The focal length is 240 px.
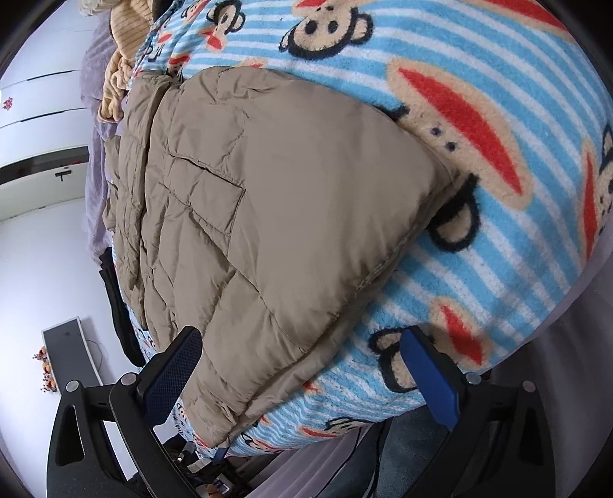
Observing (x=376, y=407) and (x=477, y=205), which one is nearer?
(x=477, y=205)

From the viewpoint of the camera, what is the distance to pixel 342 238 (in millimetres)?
82

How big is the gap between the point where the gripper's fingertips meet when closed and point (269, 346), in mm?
28

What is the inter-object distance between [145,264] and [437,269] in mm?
380

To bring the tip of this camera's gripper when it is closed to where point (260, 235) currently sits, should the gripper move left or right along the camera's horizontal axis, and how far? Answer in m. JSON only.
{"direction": "left", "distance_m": 0.024}

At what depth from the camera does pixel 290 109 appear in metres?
0.093

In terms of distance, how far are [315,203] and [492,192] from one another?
7.4 cm

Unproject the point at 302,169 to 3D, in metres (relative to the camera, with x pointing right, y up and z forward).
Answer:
(0.001, 0.038, 0.094)

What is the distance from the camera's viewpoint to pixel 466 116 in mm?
62

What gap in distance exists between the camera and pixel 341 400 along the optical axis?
0.494 feet

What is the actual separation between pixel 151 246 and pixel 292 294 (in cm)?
22.3

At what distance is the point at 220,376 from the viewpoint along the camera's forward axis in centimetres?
18.2

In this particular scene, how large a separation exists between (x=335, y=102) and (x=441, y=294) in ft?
0.316

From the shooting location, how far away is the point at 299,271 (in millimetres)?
104

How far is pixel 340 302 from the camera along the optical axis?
0.298 ft

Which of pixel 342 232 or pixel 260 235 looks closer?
pixel 342 232

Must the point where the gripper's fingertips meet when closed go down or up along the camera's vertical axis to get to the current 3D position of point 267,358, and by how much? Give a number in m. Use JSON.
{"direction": "down", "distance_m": 0.025}

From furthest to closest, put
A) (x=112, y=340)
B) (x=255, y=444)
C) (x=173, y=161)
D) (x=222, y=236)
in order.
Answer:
(x=112, y=340) → (x=255, y=444) → (x=173, y=161) → (x=222, y=236)

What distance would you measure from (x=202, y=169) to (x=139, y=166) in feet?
0.576

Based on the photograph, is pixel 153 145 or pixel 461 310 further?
pixel 153 145

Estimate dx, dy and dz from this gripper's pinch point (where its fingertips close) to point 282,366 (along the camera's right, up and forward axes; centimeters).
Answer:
(-1.3, -3.0, 1.1)

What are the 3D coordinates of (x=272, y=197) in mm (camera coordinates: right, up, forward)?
(-14, 33, 117)

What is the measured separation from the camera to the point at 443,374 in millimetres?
67

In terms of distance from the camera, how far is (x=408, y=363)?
96mm

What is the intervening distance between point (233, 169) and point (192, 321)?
13.9 centimetres

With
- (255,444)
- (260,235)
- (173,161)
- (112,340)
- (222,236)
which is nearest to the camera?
(260,235)

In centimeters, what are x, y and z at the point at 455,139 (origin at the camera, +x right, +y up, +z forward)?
(6.2, 4.9, 7.0)
